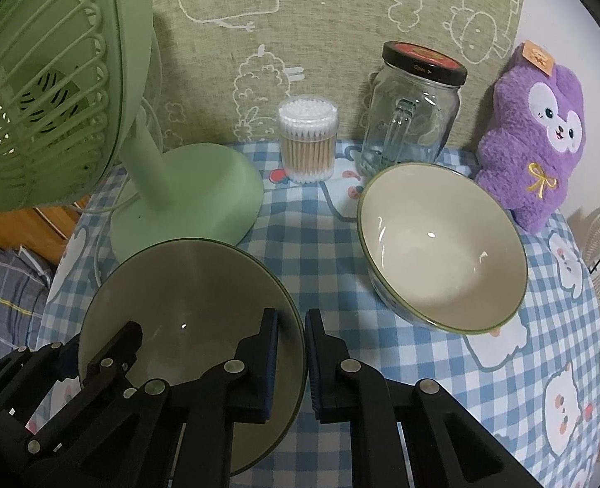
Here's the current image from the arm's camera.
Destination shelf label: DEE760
Estimate how far from the lens the point at (x=95, y=182) is. Roughly is fine.
Answer: 4 inches
Which is at less depth: the spot seen at (x=317, y=258) or the black lid seen at (x=424, y=66)?
Answer: The black lid
what is distance between the black lid seen at (x=424, y=66) and the spot seen at (x=317, y=258)
Roughly is fine.
Answer: 7 inches
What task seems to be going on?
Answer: Picking up or moving a bowl
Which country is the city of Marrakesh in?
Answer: Marrakesh is in Morocco.
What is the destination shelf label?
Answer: DEE760
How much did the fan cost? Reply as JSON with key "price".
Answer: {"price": "can't tell from the photo"}
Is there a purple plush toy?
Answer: Yes, there is.
Let me know whether the point at (x=437, y=205) is farther from the camera than 3.9 inches. Yes or no?
Answer: Yes
